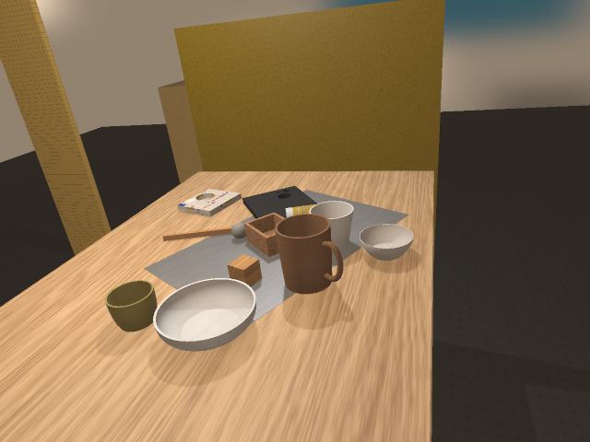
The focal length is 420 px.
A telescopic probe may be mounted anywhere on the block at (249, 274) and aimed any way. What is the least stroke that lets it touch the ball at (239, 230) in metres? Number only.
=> 0.134
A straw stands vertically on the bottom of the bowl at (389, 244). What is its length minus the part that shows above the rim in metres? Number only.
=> 0.033
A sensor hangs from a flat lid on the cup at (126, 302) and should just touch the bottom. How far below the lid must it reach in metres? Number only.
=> 0.052
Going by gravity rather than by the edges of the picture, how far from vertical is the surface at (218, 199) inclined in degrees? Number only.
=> 90
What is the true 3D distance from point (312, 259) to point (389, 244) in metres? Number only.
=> 0.218
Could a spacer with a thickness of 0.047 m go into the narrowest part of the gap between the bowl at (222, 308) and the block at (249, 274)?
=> No
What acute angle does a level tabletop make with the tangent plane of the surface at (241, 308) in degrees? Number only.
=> 36
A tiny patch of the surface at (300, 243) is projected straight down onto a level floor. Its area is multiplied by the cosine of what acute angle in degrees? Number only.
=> 90
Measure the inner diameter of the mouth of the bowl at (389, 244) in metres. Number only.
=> 0.098
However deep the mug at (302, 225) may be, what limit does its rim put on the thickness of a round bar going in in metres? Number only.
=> 0.086
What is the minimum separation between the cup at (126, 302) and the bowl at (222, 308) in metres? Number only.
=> 0.019
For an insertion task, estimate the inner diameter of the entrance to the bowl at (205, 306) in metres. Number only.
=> 0.147
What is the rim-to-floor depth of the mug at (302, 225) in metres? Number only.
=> 0.103
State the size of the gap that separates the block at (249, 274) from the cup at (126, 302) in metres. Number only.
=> 0.130
